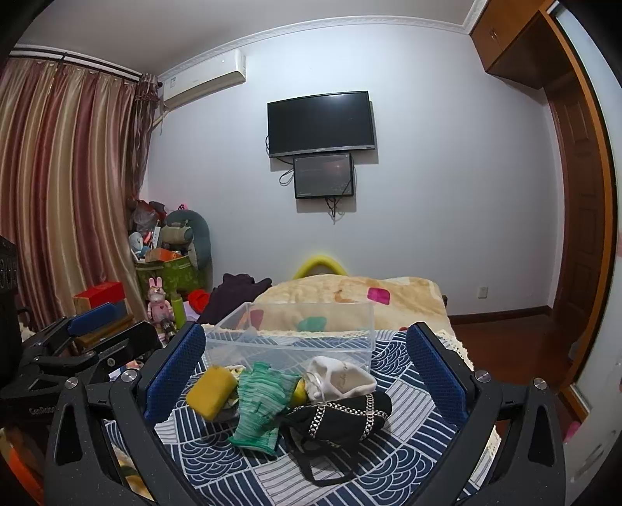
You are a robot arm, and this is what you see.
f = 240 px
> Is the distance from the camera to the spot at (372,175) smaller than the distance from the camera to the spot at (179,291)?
No.
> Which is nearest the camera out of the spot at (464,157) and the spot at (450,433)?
The spot at (450,433).
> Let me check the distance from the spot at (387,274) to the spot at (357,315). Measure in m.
1.28 meters.
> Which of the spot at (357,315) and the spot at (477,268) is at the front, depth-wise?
The spot at (357,315).
